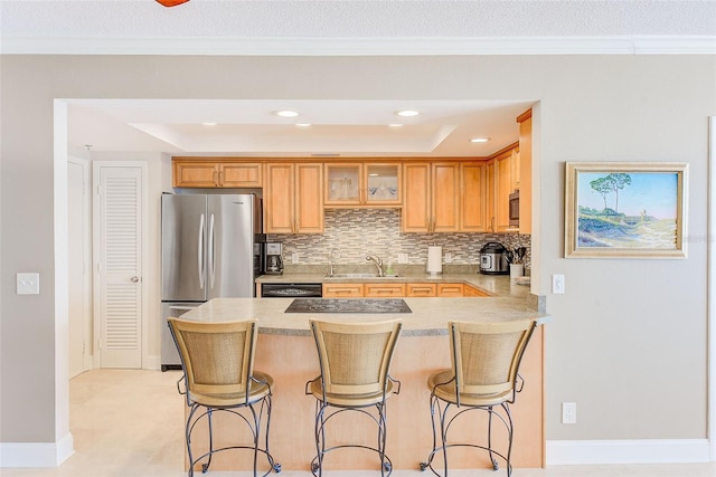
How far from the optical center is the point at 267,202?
4.69m

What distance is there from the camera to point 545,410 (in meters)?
2.53

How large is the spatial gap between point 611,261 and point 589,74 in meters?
1.11

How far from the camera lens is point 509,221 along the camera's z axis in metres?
4.07

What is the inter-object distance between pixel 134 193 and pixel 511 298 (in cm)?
372

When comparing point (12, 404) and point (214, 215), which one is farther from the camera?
point (214, 215)

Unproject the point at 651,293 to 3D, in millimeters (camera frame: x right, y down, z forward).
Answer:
(1731, 323, 2549)

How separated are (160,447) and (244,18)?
2.63 metres

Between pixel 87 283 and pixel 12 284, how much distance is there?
199 cm

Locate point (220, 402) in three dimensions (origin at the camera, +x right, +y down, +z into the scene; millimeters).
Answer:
(-658, 790, 2076)

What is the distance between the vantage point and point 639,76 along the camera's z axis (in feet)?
8.26

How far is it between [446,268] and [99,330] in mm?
3797

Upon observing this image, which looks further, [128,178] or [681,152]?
[128,178]

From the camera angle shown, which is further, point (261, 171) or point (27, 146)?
point (261, 171)

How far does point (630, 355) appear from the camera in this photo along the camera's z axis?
2.55m

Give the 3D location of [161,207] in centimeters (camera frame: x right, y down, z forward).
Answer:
(-194, -31, 427)

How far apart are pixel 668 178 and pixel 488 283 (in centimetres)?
192

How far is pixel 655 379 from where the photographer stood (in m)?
2.55

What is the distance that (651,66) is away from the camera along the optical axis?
252 cm

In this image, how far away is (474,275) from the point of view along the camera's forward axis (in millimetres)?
4883

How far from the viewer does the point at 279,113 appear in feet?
9.10
